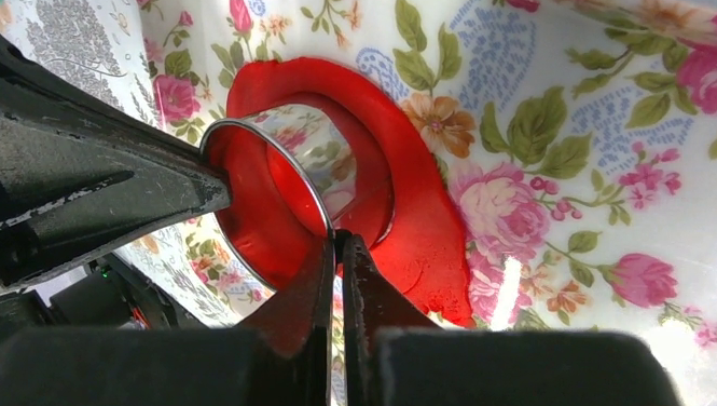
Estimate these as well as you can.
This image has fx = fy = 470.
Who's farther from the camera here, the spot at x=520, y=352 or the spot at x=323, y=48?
The spot at x=323, y=48.
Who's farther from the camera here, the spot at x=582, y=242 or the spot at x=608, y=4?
The spot at x=582, y=242.
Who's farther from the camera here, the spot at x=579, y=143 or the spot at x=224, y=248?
The spot at x=224, y=248.
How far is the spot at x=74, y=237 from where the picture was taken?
~15.9 cm.
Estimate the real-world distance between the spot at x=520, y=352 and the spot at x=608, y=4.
~8.2 cm.
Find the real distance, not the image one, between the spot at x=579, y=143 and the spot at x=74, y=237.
~16.0 cm.
